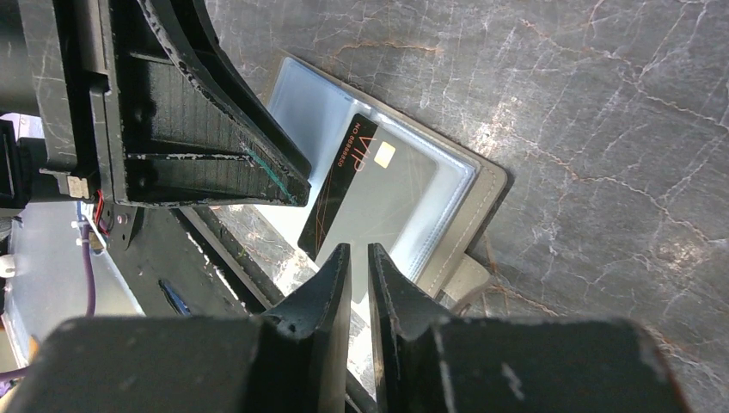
Looking at this photo, what's the depth of the spot at <285, 86>?
Options: 23 cm | 47 cm
Answer: 23 cm
Does the camera see the spot at <727, 255> at a greater distance than the spot at <357, 157>?
Options: Yes | No
Answer: No
Quick one: the spot at <295, 144> or the spot at <625, 282>, which is farther out from the camera?
Options: the spot at <295, 144> | the spot at <625, 282>
Answer: the spot at <295, 144>
